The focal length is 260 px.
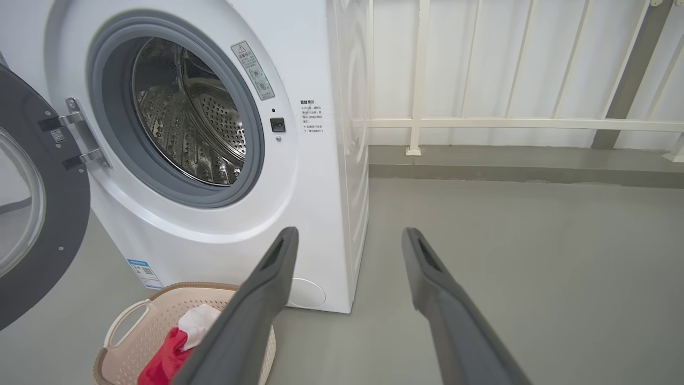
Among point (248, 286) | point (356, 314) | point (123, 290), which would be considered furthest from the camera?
point (123, 290)

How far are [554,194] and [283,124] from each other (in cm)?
115.9

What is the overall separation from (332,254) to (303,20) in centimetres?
38.4

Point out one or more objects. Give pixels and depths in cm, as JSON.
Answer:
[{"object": "washing machine door", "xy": [53, 229], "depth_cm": 45.0}]

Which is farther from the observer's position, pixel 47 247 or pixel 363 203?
pixel 363 203

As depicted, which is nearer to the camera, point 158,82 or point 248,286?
point 248,286

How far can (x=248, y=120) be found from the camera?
1.380 ft

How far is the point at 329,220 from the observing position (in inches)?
18.93

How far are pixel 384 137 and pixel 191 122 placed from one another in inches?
35.38

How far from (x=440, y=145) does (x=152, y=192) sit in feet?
4.197

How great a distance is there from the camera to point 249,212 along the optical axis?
0.529 m

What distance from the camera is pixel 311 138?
0.401m

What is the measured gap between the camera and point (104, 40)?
39.7 cm

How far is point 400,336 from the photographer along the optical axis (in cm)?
59.3

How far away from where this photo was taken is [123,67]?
18.49 inches

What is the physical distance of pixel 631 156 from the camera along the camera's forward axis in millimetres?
1121

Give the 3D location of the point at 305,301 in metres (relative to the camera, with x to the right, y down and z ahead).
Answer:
(-0.082, 0.209, 0.628)

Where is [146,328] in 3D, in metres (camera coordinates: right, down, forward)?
(-0.407, 0.240, 0.544)
